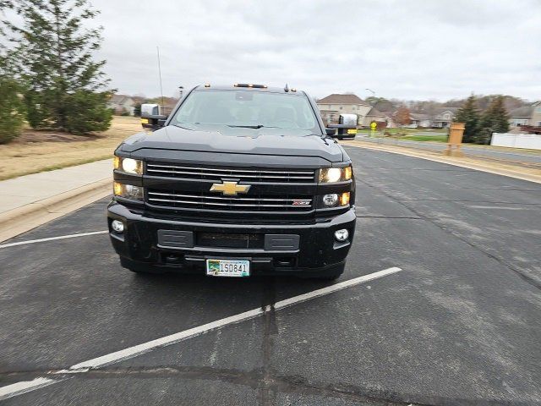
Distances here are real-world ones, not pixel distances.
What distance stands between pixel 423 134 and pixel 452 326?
8149 cm

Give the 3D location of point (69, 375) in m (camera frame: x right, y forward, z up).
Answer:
(-1.26, 2.43, -1.09)

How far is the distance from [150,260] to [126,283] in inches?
34.3

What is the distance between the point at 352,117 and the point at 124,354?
3.54m

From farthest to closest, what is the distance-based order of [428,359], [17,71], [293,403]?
[17,71], [428,359], [293,403]

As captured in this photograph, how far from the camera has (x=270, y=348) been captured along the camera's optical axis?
279cm

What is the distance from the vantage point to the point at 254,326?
306cm

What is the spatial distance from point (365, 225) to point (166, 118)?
353 cm

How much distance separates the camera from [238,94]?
493 centimetres

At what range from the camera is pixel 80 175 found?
954 centimetres

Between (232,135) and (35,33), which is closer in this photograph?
(232,135)

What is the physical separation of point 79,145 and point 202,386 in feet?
57.2

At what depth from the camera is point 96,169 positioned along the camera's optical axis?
10727 millimetres

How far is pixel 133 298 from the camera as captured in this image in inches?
138

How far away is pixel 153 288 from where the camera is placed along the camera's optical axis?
370cm

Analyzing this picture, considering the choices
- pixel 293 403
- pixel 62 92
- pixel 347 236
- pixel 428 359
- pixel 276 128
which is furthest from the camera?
pixel 62 92

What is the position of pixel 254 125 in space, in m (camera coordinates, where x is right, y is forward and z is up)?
(-0.18, 4.28, 0.86)

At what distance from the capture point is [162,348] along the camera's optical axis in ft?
8.98

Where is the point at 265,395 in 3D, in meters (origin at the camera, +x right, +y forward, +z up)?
(-0.03, 2.31, -1.15)

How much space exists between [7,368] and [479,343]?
3.33 m

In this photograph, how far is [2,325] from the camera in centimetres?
300

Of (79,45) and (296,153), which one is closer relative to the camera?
(296,153)
